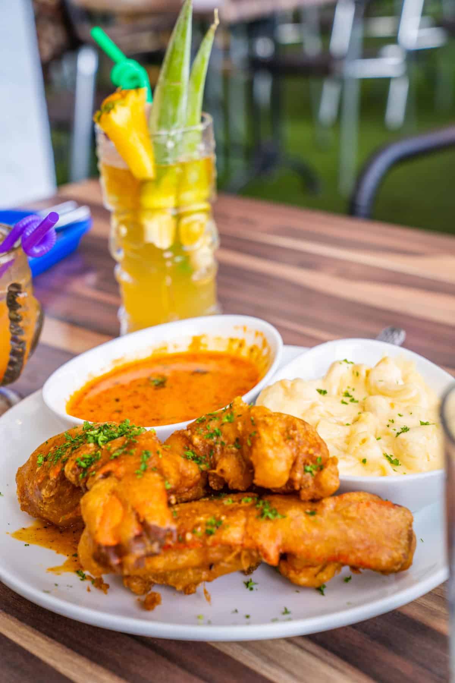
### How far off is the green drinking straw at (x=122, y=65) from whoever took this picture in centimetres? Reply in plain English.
In this image, the depth of the green drinking straw at (x=122, y=65) is roughly 74.5 centimeters.

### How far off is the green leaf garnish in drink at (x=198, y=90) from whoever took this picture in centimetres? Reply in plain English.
In this image, the depth of the green leaf garnish in drink at (x=198, y=90) is roughly 75.3 centimeters.

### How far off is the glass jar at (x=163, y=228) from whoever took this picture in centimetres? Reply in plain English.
In this image, the depth of the glass jar at (x=163, y=228) is roughly 76.7 centimeters.

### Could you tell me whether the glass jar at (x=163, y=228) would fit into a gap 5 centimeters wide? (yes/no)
No.

